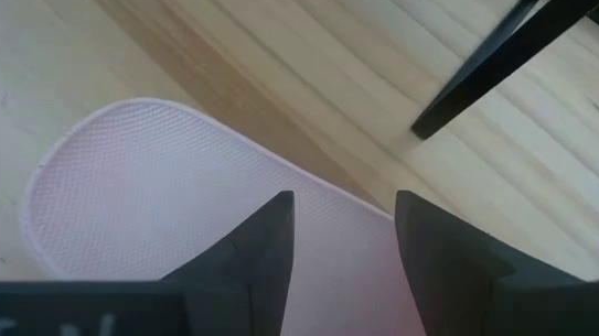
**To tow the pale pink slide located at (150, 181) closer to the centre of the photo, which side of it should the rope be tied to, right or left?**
right

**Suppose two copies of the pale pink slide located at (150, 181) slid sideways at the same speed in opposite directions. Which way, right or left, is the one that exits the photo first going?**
left

